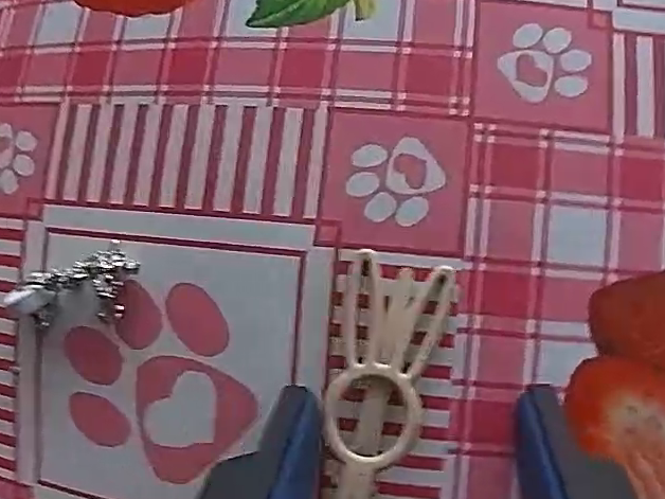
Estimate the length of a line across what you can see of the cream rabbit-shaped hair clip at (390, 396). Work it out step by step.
Actual size ~ 1.9 cm
Edge pixels: (330, 384), (423, 403)
Size in pixels = sqrt((423 - 330)**2 + (403 - 384)**2) = 95 px
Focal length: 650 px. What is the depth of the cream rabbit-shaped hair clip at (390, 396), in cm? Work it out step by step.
Distance from the camera = focal length * actual size / size in pixels = 650 * 1.9 / 95 = 13.0 cm
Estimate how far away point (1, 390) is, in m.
0.135
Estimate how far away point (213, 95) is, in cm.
13.8
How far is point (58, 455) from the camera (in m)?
0.132
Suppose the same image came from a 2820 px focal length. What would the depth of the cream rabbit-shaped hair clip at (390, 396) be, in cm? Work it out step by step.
Distance from the camera = focal length * actual size / size in pixels = 2820 * 1.9 / 95 = 56.4 cm
